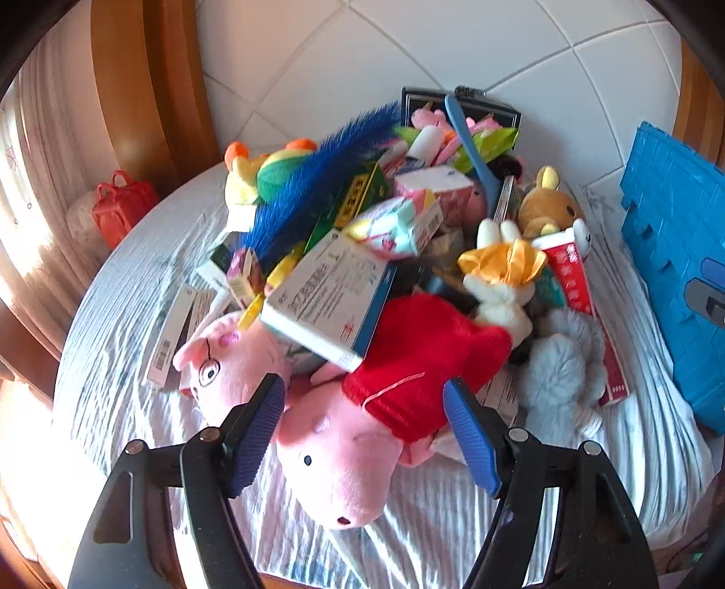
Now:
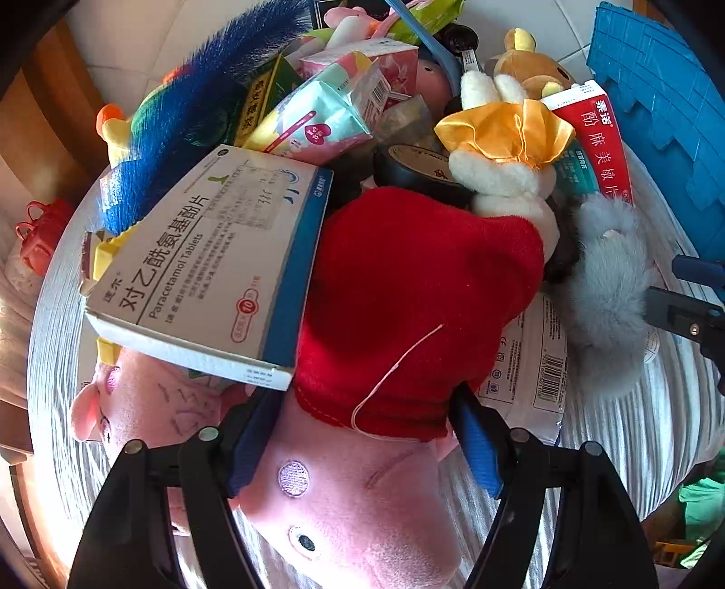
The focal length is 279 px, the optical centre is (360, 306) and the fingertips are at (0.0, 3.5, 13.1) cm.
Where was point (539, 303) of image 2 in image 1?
[503, 378]
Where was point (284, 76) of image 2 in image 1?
[377, 183]
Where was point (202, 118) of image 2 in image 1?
[318, 197]
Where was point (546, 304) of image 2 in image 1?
[507, 379]
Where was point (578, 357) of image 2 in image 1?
[525, 419]
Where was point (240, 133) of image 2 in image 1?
[340, 217]
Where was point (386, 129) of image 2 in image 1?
[432, 250]
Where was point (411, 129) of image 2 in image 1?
[443, 258]
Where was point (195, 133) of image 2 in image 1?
[311, 206]
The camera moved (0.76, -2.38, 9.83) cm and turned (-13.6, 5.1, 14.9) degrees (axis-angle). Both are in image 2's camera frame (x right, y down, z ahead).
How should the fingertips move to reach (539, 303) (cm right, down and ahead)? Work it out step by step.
Match in image 1: (503, 378)
Lens distortion: noticeable, but triangulation still works here
With the camera's turn undone = (503, 378) rotated by (13.6, -5.1, -14.9) degrees = (475, 276)
Parallax in x = 475 − 539 = -64 px
Pixels from centre = 475 − 360 = 115 px
Depth = (focal length × move right − pixels from centre × move ahead) / parallax = (279 × 0.76 − 115 × 9.83) / (-64) = (212.04 − 1130.45) / (-64) = -918.41 / (-64) = 14.4 cm
Right of the camera ≈ 10.9 cm
Down from the camera ≈ -0.2 cm
Offset = (right, down, depth) − fingertips = (10.9, -0.2, 14.4) − (0.0, 3.5, 13.1) = (10.9, -3.7, 1.3) cm
Is that point where the fingertips would close? no
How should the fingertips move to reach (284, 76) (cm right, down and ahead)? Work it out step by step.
Match in image 1: (377, 183)
Lens distortion: too large to triangulate
Depth by eye ≈ 16.1 cm
Right of the camera ≈ -6.1 cm
Down from the camera ≈ -18.5 cm
Offset = (right, down, depth) − fingertips = (-6.1, -18.5, 16.1) − (0.0, 3.5, 13.1) = (-6.1, -22.0, 3.0) cm
Is that point where the fingertips would close? no
